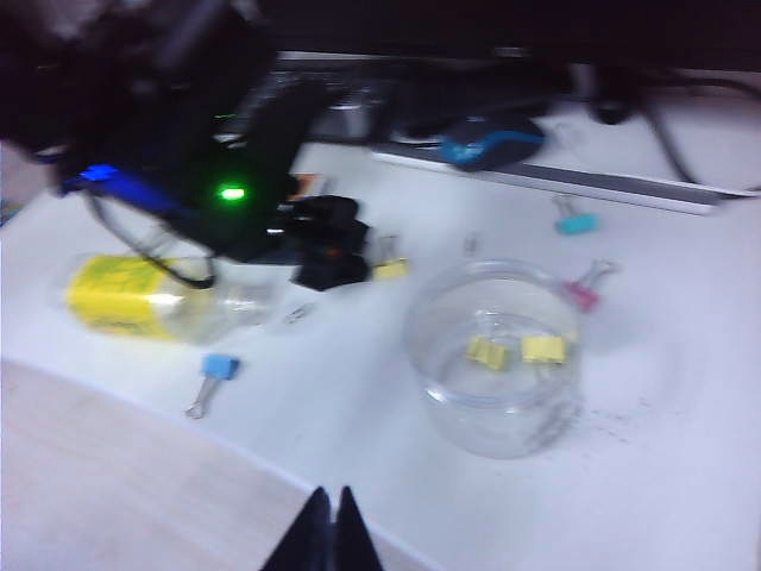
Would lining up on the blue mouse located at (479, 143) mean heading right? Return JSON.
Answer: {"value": true}
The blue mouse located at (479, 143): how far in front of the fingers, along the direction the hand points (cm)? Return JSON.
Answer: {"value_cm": 39.0}
